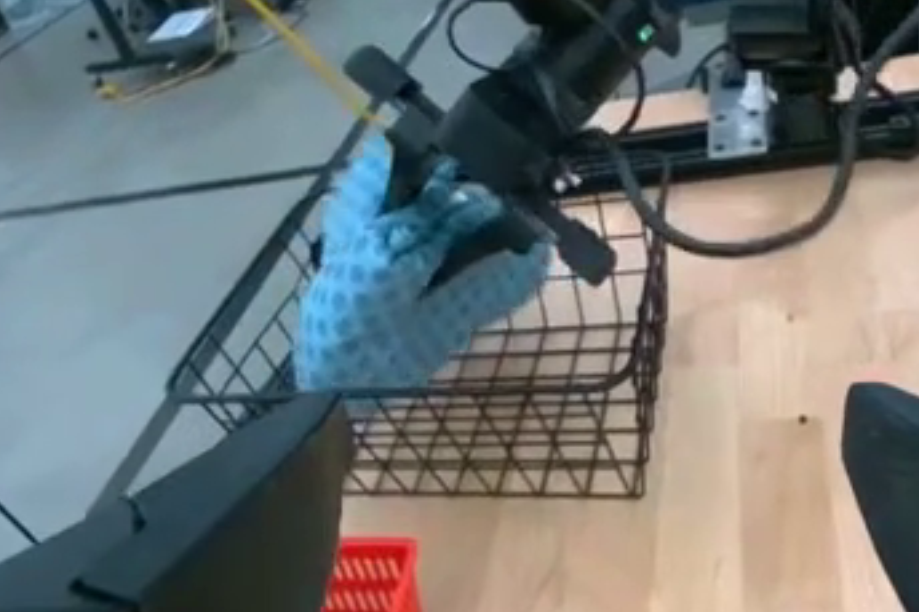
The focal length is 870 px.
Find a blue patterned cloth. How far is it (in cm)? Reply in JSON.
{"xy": [386, 281], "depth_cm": 45.7}
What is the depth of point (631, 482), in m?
0.510
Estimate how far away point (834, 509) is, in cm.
46.2
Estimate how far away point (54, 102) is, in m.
4.198
